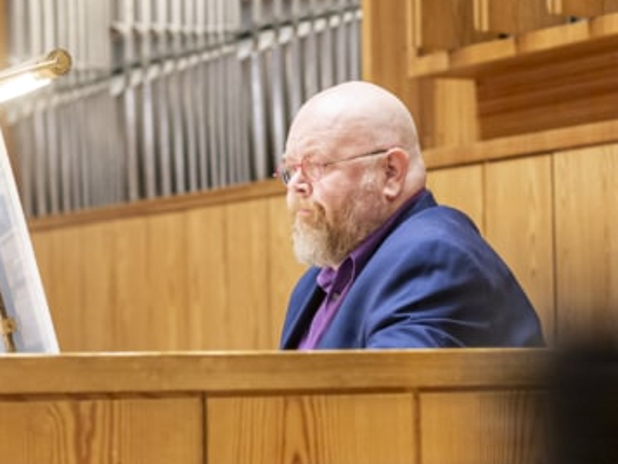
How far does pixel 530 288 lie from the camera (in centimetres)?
737

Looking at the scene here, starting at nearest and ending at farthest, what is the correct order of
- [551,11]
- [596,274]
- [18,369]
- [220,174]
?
[596,274] < [18,369] < [551,11] < [220,174]

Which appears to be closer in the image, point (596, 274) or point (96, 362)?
point (596, 274)

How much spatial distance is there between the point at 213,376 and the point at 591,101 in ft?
14.8

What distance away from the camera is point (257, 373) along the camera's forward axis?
3807 millimetres

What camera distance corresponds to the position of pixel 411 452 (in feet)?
12.7

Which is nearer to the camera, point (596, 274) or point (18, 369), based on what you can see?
point (596, 274)

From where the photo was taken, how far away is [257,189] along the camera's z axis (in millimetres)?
10087

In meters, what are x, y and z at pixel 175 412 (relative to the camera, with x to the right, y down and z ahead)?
(-0.13, 0.17, 3.77)

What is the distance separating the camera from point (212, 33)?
1082 cm

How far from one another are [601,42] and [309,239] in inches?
52.3

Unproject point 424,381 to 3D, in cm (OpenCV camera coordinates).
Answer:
(11, 15, 386)

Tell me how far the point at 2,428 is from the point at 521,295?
2533 mm

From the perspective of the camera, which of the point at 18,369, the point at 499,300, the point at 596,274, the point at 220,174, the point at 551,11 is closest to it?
the point at 596,274

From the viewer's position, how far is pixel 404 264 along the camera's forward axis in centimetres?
604

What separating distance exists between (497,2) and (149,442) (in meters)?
4.59

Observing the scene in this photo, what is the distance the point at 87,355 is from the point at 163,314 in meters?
7.38

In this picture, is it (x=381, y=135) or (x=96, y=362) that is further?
(x=381, y=135)

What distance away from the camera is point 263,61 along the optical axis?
1027 centimetres

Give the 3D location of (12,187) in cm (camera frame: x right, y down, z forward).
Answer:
(-37, -5, 483)

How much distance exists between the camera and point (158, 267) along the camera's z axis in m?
11.1

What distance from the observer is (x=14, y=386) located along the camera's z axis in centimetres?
360

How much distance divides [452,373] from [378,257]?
92.8 inches
